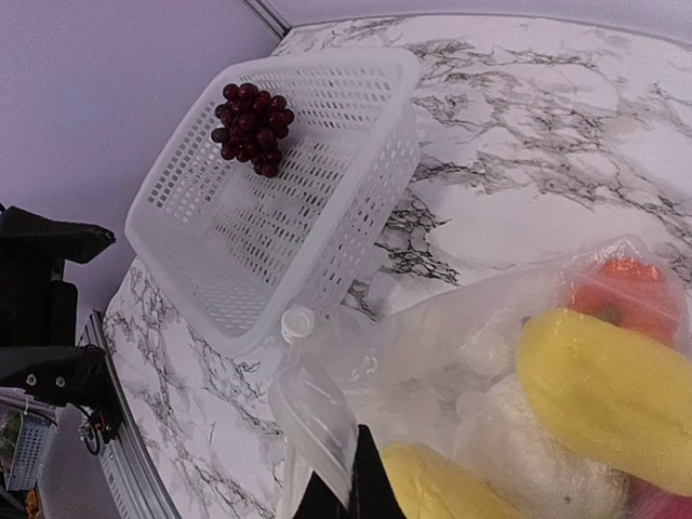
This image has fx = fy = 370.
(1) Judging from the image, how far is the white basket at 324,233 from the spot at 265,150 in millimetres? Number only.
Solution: 259
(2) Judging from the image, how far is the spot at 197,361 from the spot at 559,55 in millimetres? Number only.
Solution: 524
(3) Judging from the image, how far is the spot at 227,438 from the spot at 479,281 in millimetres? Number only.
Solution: 286
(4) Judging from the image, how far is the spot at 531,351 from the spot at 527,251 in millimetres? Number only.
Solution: 127
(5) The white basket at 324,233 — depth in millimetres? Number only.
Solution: 226
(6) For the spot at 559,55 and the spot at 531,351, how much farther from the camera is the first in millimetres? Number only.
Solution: 145
